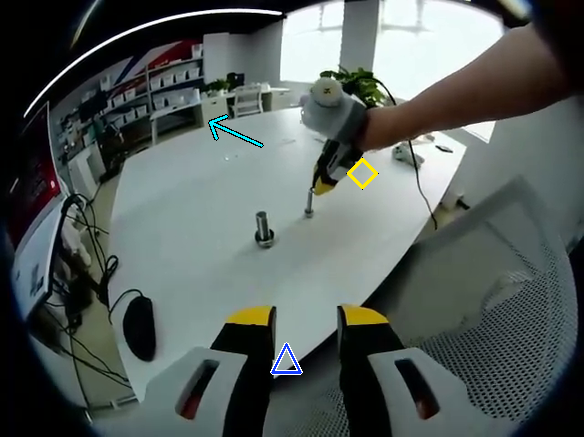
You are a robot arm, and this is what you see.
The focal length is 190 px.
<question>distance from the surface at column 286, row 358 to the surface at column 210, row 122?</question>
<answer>About 362cm.</answer>
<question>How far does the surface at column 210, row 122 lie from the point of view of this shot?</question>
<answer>Somewhere near 283cm.</answer>
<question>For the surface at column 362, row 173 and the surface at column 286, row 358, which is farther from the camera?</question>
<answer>The surface at column 362, row 173 is more distant.</answer>
